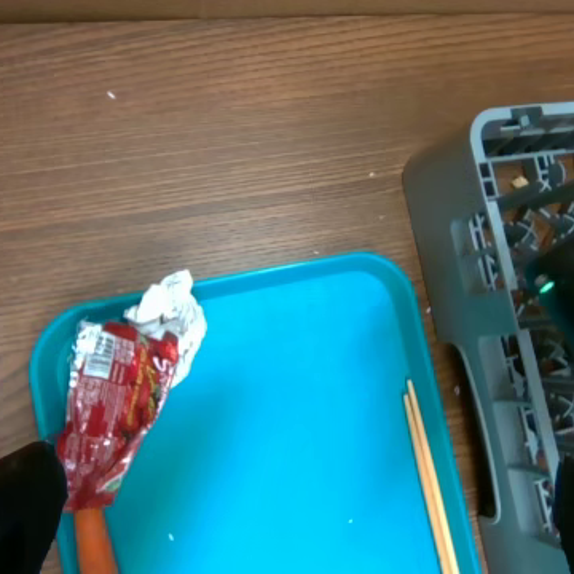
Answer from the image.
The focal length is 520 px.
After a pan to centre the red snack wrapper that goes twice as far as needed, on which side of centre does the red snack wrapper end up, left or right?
right
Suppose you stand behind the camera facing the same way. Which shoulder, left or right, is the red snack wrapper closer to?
left
